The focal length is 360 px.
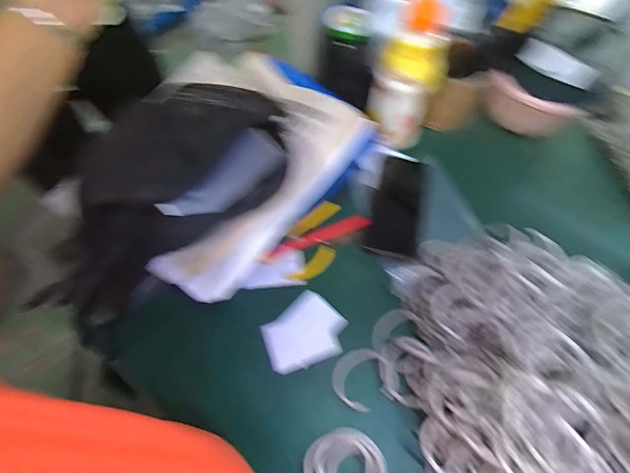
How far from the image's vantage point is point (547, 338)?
331 mm

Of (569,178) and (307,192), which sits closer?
(307,192)

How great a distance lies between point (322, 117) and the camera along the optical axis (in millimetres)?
452

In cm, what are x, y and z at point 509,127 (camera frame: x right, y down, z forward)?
(29.0, -16.3, 53.8)

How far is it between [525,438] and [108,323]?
42.1cm

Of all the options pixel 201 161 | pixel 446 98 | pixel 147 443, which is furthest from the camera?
pixel 446 98

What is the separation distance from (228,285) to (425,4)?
14.91 inches

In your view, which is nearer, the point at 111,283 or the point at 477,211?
the point at 111,283

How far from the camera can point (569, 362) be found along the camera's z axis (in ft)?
1.055

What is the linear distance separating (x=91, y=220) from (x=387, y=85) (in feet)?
1.262

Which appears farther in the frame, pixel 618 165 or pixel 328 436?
pixel 618 165

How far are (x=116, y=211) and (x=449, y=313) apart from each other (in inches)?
13.87

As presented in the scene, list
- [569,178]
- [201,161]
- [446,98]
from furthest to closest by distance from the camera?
[569,178] → [446,98] → [201,161]

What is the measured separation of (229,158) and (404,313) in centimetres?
26.6

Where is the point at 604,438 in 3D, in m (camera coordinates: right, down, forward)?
(0.244, 0.170, 0.303)

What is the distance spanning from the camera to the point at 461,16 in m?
0.555

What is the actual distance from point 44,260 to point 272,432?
33.8 cm

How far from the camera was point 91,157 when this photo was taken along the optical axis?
1.172ft

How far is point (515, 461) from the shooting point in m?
0.301

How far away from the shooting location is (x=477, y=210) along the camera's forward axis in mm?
660

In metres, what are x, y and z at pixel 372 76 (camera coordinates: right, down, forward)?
(0.075, -0.210, 0.473)

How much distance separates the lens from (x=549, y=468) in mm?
294

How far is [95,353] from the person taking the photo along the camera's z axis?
0.408 meters
